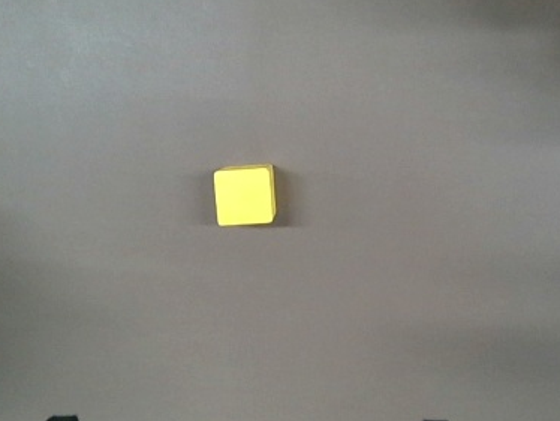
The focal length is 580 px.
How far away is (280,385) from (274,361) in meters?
0.027

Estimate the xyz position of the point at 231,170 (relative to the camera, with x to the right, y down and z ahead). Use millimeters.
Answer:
(-43, -35, 517)

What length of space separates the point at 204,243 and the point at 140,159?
4.07 inches

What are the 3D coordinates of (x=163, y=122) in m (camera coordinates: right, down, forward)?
(-0.112, -0.085, 0.564)

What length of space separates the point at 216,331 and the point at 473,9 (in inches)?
15.50

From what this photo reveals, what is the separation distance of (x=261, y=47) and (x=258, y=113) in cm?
6.0

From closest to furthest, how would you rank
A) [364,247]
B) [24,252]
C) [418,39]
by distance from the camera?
[418,39]
[364,247]
[24,252]

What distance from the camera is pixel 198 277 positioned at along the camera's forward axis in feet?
1.920

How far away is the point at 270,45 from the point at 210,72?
2.44 inches

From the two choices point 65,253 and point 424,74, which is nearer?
point 424,74

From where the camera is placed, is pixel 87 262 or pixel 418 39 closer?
pixel 418 39

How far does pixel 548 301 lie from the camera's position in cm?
55.1

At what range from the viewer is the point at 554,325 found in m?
0.553

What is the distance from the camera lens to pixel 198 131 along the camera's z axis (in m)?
0.562

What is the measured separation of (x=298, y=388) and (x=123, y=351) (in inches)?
7.37

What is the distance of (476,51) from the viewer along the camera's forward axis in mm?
523

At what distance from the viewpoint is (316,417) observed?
0.595m

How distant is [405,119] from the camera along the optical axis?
539 millimetres

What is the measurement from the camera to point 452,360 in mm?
570

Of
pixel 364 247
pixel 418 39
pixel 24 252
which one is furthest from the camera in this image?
pixel 24 252

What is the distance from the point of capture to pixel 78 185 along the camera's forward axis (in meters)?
0.583

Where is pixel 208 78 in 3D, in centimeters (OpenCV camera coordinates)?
(-6.7, -12.4, 55.3)
